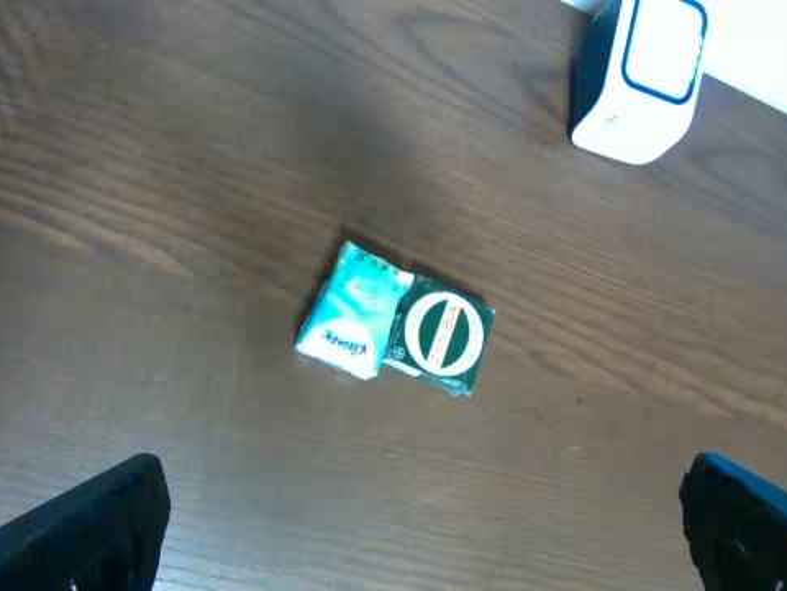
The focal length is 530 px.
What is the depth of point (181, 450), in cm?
30.9
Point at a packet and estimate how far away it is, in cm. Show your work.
Position in the image: (345, 334)
Opposite edges: (333, 364), (384, 261)
Size in the image = √((384 − 333)² + (364 − 261)²) = 115 px
Physical size ≈ 7.2 cm
Distance = focal length × physical size ÷ size in the image = 530 × 7.2 ÷ 115 = 33.2 cm
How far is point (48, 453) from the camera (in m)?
0.287
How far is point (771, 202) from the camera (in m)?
0.542
